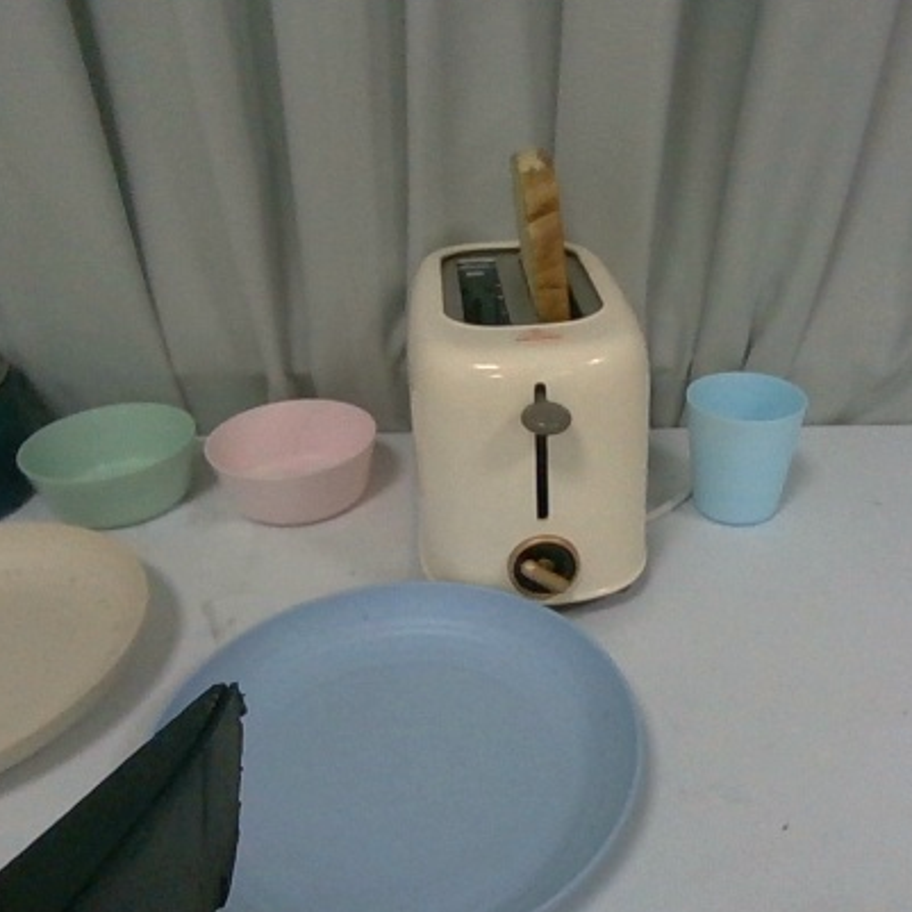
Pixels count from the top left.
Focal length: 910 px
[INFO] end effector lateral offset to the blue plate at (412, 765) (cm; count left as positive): 5.0
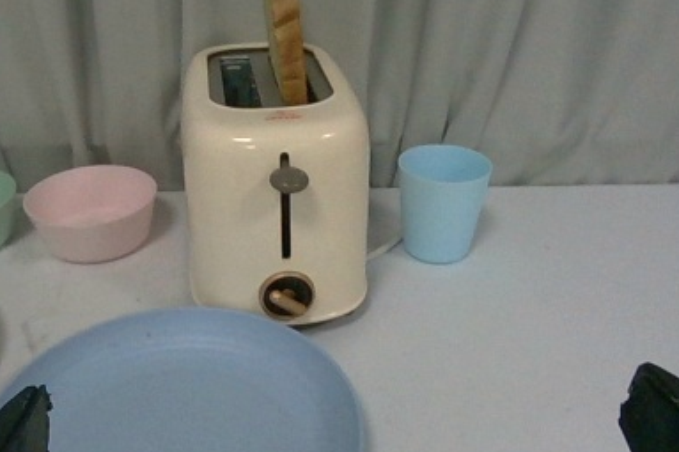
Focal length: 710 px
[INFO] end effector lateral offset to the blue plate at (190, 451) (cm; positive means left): 4.5
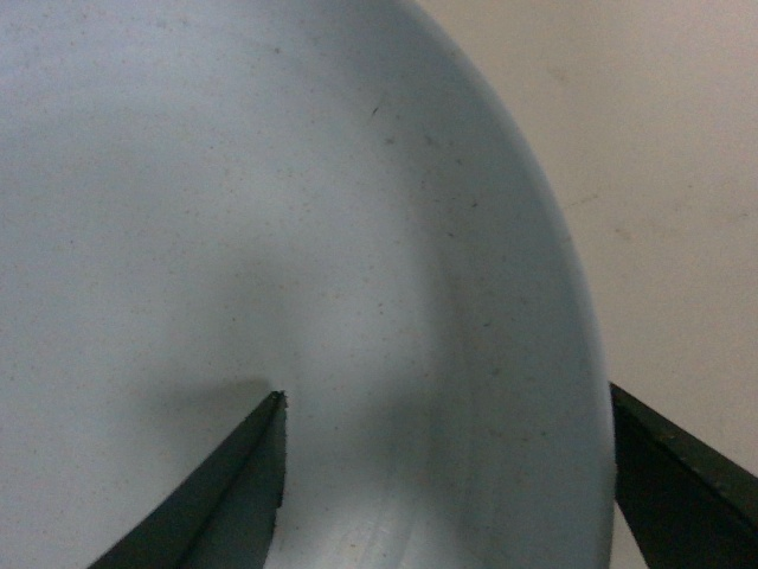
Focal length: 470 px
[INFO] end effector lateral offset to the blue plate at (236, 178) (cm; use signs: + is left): 4.2
